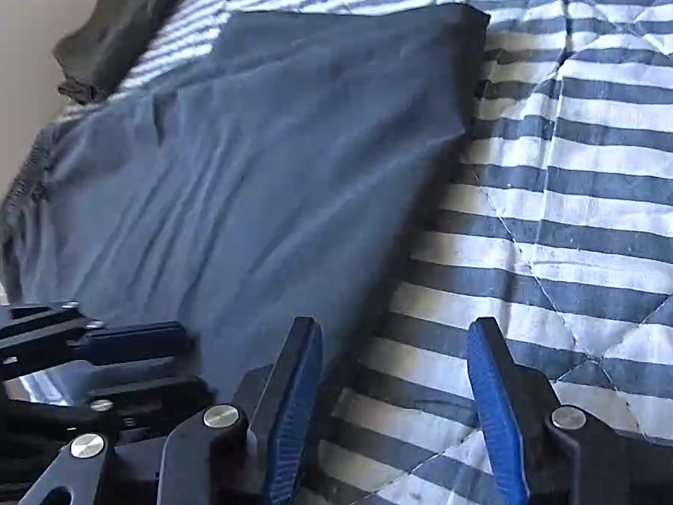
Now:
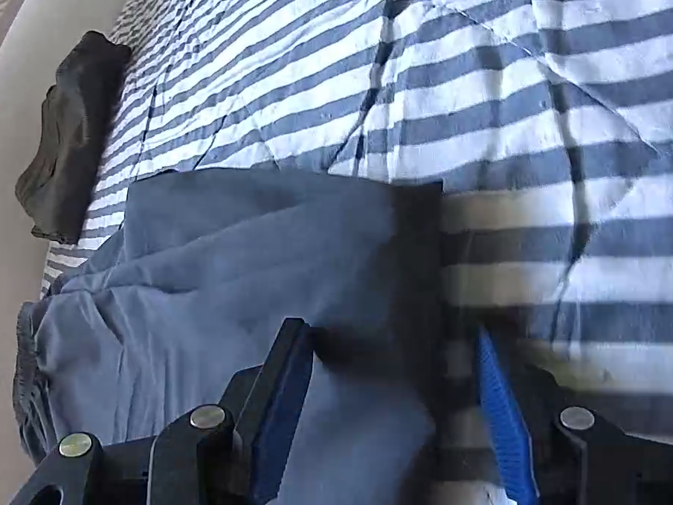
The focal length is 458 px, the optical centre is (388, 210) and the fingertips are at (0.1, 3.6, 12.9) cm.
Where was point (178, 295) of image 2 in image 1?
[268, 73]
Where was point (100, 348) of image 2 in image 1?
[130, 156]
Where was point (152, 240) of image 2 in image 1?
[242, 49]
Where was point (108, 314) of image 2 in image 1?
[162, 113]
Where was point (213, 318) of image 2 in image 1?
[293, 87]
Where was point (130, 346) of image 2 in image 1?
[172, 144]
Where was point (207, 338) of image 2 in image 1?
[277, 108]
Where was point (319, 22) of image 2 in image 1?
out of view
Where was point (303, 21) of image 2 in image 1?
out of view
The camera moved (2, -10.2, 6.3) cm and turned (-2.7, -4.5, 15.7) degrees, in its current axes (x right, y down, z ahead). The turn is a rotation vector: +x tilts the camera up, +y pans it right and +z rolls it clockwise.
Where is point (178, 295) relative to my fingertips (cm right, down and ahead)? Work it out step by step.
Same point in image 1: (268, 73)
Lens distortion: significant, but it mostly cancels in the depth
Without the rotation = (268, 73) rotated by (2.7, 4.5, -15.7) degrees = (269, 85)
Shift in y = 85 - 295 = -210 px
Pixels from centre = 85 - 210 = -125 px
Depth = (focal length * move down - pixels from centre * move ahead) / shift = (458 * (-10.2) - (-125) * 6.3) / (-210) = (-4671.6 - (-787.5)) / (-210) = -3884.1 / (-210) = 18.5 cm
Right of the camera ~ -9.3 cm
Down from the camera ~ 3.8 cm
Offset = (right, down, depth) - fingertips = (-9.3, 3.8, 18.5) - (0.1, 3.6, 12.9) = (-9.4, 0.2, 5.6) cm
Between the fingers? no
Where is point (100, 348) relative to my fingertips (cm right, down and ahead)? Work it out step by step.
Same point in image 1: (130, 156)
Lens distortion: too large to triangulate
Depth ~ 25.8 cm
Right of the camera ~ -19.8 cm
Down from the camera ~ 9.5 cm
Offset = (right, down, depth) - fingertips = (-19.8, 9.5, 25.8) - (0.1, 3.6, 12.9) = (-19.9, 5.9, 12.9) cm
Between the fingers? no
